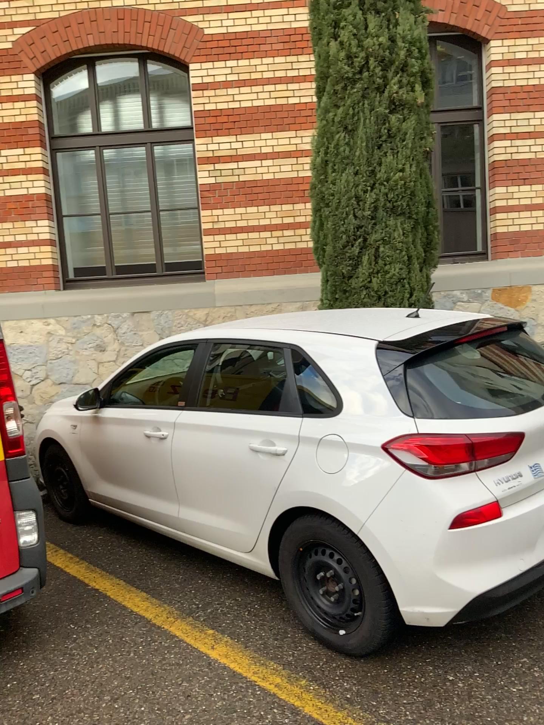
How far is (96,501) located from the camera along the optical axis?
4.25 metres

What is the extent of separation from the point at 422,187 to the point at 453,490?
3.23 metres

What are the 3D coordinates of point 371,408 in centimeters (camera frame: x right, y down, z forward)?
(43, 23, 257)

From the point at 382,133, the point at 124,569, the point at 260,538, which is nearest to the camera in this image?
the point at 260,538

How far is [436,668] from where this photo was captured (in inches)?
98.4

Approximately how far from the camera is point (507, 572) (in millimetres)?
2322

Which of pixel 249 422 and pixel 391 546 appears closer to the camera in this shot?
pixel 391 546

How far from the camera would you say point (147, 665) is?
2.68 m

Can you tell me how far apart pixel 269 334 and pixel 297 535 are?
100 cm

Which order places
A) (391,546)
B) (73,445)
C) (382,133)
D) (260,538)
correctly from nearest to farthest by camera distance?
(391,546) < (260,538) < (73,445) < (382,133)

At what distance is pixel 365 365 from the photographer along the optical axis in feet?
8.75

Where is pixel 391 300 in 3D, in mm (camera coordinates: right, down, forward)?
(981, -444, 4926)

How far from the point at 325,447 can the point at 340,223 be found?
275 cm

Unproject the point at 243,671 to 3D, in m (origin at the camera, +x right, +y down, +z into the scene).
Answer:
(-0.12, 1.35, 2.58)

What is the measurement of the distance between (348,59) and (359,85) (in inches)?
8.8

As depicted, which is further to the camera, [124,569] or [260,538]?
[124,569]

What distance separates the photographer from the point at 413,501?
235 centimetres

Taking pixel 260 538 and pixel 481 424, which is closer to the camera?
pixel 481 424

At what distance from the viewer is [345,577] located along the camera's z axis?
2.59 m

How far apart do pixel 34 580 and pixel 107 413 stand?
4.36ft

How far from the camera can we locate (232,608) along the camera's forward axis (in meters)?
3.09

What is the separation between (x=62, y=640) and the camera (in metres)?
2.94

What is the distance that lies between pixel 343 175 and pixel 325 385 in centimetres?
267
